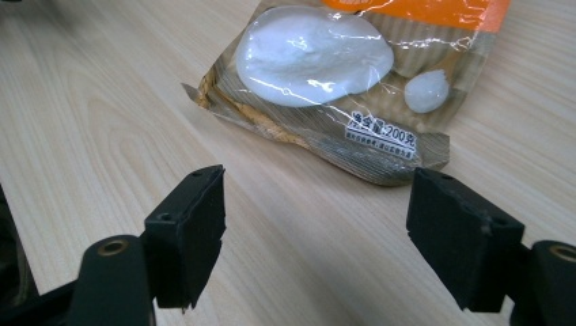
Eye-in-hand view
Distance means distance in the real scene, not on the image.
1. Say how far the spot at (120,60) is from the spot at (252,178).
15.5 cm
2. What's the z-distance of the spot at (440,114) from the camera?
15.3 cm
3. Report the depth value at the spot at (120,60).
22.6 cm
4. So which is further, the spot at (185,15) or the spot at (296,67)?
the spot at (185,15)
5. Which is the more faraway one, the spot at (252,178) or the spot at (226,41)?
the spot at (226,41)
